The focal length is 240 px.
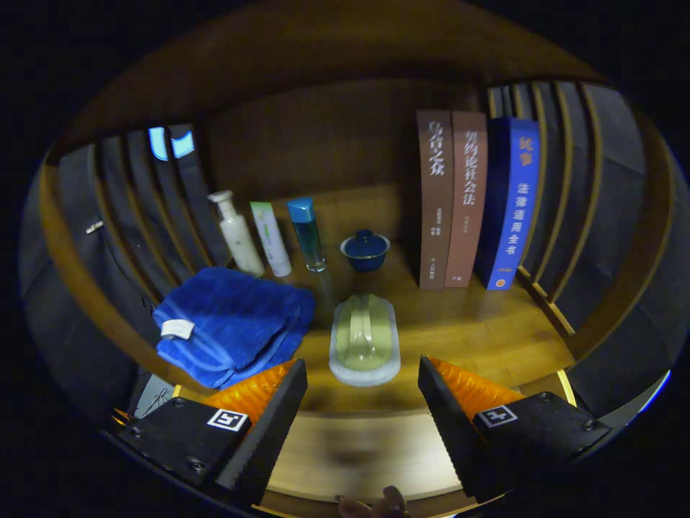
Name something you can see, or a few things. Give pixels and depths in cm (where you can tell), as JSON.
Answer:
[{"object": "wooden desk", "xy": [486, 338], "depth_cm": 22.1}, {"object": "drawer", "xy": [357, 453]}, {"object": "blue bottle", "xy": [307, 234], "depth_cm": 35.2}, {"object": "pale green scrubbing brush", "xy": [364, 338], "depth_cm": 20.0}, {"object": "white-and-green tube", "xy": [271, 237], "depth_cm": 35.7}, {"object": "lidded blue cup", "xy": [364, 250], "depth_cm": 33.9}]

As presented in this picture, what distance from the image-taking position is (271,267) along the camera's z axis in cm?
42.4

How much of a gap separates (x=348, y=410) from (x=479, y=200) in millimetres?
289

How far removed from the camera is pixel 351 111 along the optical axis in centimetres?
31.3

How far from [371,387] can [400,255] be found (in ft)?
0.862

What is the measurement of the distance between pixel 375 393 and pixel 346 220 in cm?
33.9

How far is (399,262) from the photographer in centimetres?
38.1

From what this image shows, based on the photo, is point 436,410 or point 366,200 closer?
point 436,410

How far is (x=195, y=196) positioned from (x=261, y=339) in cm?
31.6

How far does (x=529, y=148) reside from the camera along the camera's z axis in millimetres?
164

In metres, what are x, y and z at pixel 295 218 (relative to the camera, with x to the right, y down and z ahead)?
(-0.073, -0.068, 0.335)

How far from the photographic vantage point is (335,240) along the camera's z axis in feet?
1.531

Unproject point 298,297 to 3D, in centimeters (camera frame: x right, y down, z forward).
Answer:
(-5.5, 5.1, 26.9)

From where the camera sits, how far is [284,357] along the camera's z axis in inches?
9.22

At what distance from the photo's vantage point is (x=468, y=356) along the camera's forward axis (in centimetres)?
20.7

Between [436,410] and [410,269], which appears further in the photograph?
[410,269]

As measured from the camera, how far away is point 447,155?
0.668 feet
